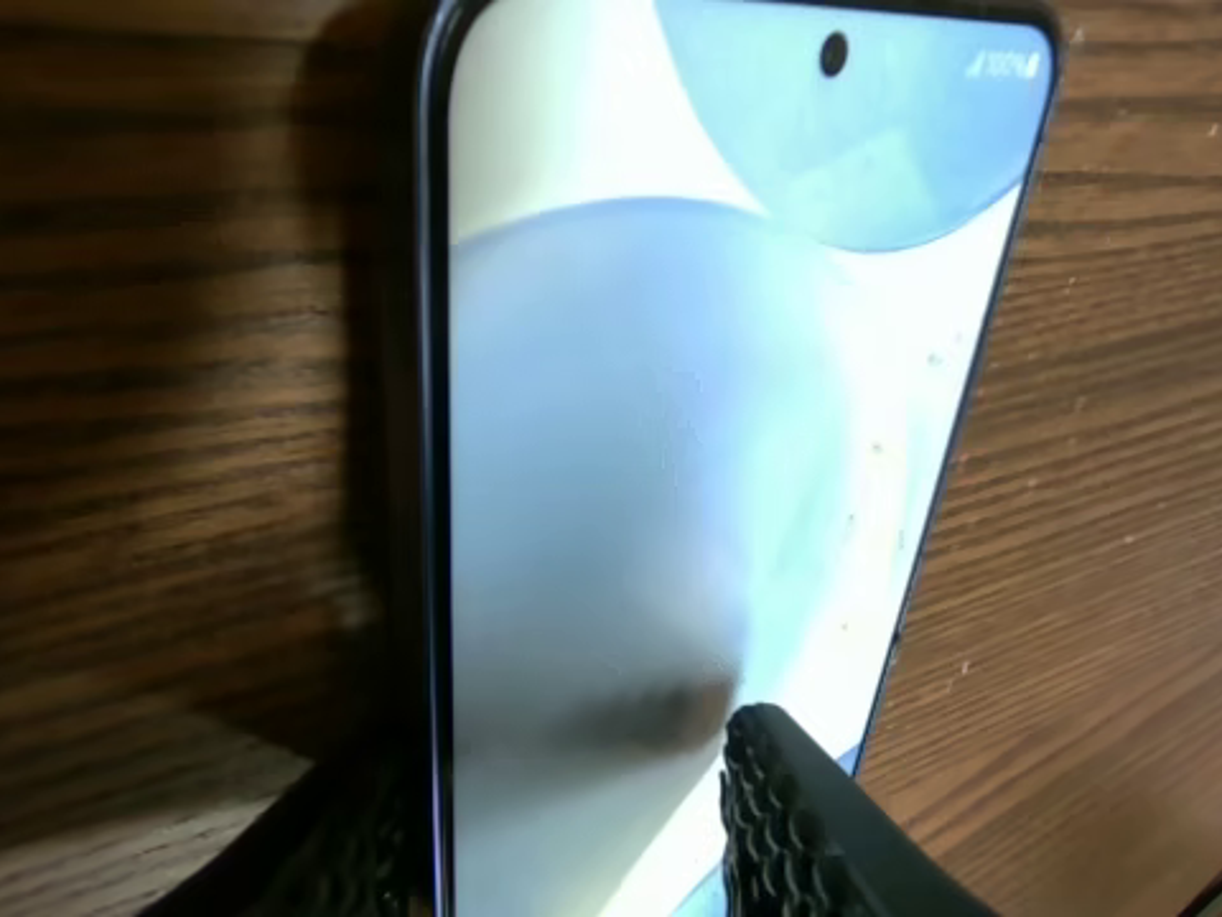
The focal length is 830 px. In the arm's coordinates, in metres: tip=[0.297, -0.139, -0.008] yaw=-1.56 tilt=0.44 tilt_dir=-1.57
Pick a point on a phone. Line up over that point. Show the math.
Phone: at (724, 174)
Where the gripper would land: (533, 752)
Gap right in the image: about 0.016 m
Gap up in the image: about 0.063 m
Image right, in the arm's axes = (cos(yaw), sin(yaw)) = (cos(-1.56), sin(-1.56)) = (0.011, -1.000)
Image up, in the arm's axes = (-sin(yaw), cos(yaw)) = (1.000, 0.011)
Move = gap right * image right + gap up * image up = 0.016 * (0.011, -1.000) + 0.063 * (1.000, 0.011) = (0.063, -0.015) m
Goal = tip + move = (0.297, -0.139) + (0.063, -0.015) = (0.360, -0.154) m
Length of the move = sqrt(0.063^2 + (-0.015)^2) = 0.065 m
Lined up already (within 0.02 m)? 0.065 >= 0.02, so no
